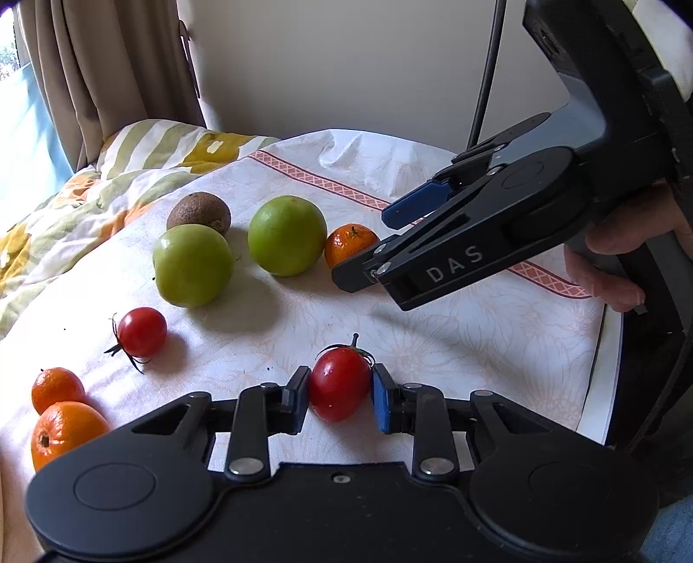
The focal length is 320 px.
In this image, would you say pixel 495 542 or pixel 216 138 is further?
pixel 216 138

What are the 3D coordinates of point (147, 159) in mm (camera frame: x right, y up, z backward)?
(-596, 433, -793)

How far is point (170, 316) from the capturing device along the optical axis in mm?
199

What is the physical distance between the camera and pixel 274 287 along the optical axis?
0.212 metres

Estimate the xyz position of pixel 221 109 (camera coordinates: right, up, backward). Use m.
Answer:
(-0.487, 0.775, -1.076)

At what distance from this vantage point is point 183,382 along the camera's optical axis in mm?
167

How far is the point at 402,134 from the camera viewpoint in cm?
74.0

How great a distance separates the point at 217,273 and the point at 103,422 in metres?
0.113

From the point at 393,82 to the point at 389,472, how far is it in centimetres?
82.3

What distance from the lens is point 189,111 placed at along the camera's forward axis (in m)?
1.090

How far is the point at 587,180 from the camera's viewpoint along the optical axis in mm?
79

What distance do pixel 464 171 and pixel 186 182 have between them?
66.4 centimetres

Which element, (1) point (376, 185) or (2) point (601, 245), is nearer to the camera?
(2) point (601, 245)

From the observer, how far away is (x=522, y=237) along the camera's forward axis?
0.090m

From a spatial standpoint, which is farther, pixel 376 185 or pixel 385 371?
pixel 376 185

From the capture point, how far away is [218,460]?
133 mm

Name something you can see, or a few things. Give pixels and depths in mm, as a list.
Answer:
- red tomato [340, 383]: 131 mm
- white cloth [455, 346]: 177 mm

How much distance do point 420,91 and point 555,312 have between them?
0.663 meters
